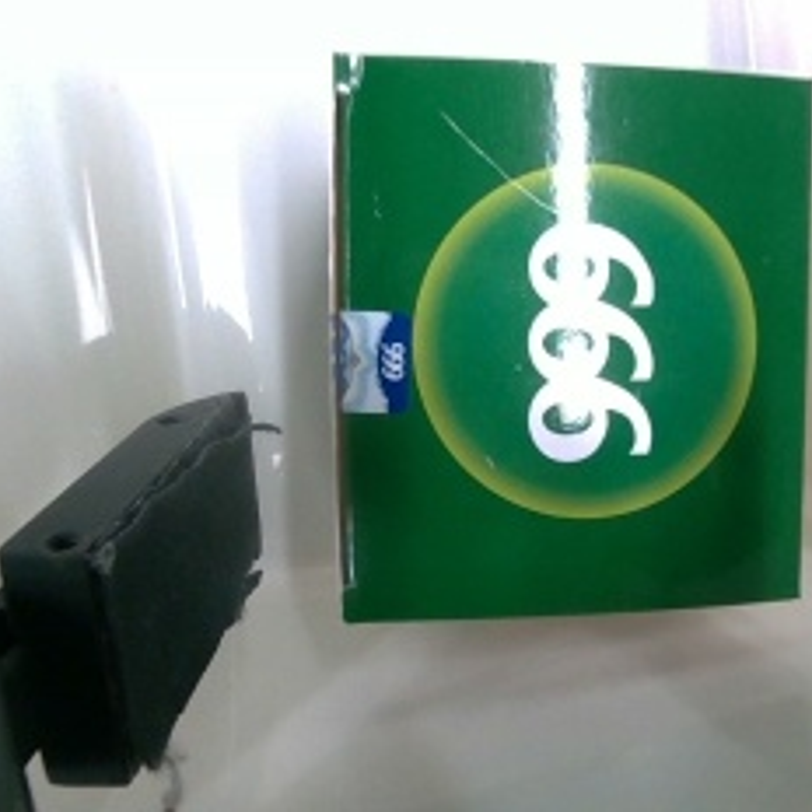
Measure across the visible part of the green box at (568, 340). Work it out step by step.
Real size ≈ 8.5 cm
Edge pixels: (563, 611), (574, 65)
Apparent size = sqrt((574 - 563)^2 + (611 - 65)^2) = 546 px
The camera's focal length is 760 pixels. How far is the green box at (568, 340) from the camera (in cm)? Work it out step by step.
Depth = focal length * real size / apparent size = 760 * 8.5 / 546 = 11.8 cm
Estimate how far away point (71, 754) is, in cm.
6.9
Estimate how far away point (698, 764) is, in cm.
21.0
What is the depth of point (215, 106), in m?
0.181
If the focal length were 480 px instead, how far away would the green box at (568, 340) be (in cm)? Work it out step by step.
Depth = focal length * real size / apparent size = 480 * 8.5 / 546 = 7.5 cm
